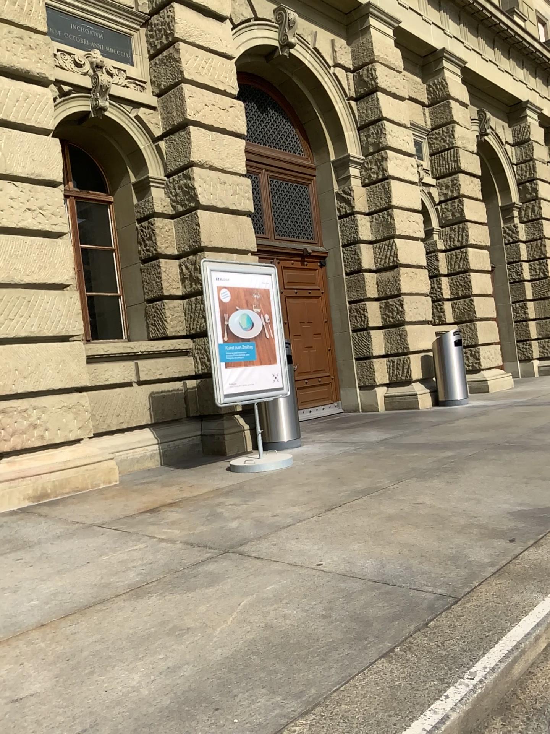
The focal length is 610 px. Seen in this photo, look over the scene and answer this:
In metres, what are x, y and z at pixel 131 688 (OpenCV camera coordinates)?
(-0.46, 1.07, 1.99)

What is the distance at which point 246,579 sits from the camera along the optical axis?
9.31ft

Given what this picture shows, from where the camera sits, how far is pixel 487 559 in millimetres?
2785

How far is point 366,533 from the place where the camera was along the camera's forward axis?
3359 mm

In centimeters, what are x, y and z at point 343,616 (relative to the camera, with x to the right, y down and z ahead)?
(27, 98, 234)

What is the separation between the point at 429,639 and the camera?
6.86ft

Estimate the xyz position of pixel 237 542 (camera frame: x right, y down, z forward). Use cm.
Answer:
(-20, 102, 341)

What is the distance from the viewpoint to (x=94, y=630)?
8.08 ft

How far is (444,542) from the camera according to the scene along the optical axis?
309 centimetres

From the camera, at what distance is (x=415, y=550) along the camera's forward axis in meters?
3.02

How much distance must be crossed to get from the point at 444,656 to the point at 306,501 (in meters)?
2.23

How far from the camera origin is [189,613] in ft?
8.28

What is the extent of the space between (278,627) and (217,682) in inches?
15.4

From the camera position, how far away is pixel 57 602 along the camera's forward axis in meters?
2.81
